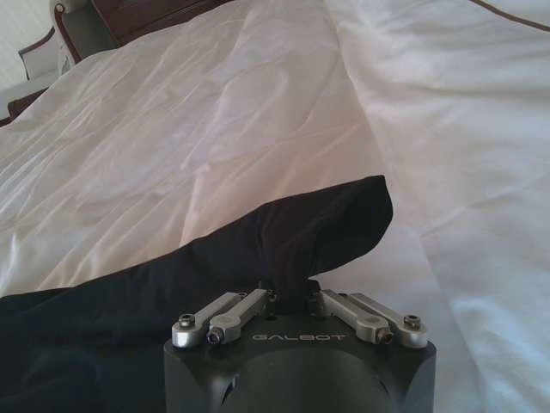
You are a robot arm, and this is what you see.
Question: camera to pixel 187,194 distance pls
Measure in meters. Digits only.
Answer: 0.472

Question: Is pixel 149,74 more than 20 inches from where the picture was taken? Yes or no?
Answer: Yes.

